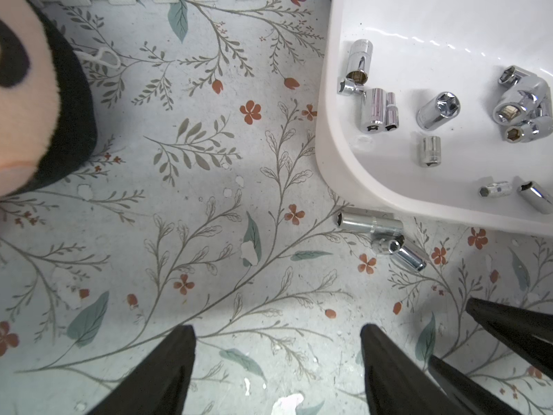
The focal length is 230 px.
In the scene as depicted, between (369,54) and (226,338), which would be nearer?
(226,338)

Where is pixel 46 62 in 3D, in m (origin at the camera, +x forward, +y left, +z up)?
(0.110, 0.106, 0.064)

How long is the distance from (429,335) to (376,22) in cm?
22.2

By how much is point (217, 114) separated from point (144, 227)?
0.090 m

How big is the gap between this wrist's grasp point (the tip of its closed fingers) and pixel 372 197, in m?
0.071

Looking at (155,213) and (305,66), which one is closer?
(155,213)

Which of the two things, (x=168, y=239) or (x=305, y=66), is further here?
(x=305, y=66)

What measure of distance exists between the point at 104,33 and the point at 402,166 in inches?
9.41

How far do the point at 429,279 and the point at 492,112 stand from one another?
0.135 meters

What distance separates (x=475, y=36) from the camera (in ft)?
0.585

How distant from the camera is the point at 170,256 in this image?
0.158 meters

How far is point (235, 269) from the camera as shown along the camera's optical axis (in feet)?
0.524

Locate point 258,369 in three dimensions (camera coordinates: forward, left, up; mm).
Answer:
(153, 12, -98)

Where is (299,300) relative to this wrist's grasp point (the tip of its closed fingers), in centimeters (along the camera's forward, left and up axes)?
(6.3, -1.3, -1.0)

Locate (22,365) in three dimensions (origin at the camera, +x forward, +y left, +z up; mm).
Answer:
(145, 153, -90)

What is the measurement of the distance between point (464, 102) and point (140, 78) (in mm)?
248

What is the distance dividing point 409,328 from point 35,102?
23.9 cm

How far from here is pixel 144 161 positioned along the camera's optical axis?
0.164 metres

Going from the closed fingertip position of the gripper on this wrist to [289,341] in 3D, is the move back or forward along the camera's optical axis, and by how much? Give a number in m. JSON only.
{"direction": "forward", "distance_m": 0.060}

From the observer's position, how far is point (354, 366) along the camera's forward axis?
15.6 cm

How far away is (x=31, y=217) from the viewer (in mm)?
155

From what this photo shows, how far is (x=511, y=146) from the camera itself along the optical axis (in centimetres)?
17.8

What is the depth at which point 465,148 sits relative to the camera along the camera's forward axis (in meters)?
0.176

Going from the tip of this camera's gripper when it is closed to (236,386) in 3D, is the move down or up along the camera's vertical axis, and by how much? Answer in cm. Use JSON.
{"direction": "down", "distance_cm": 5.8}

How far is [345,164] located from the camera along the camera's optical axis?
107 mm
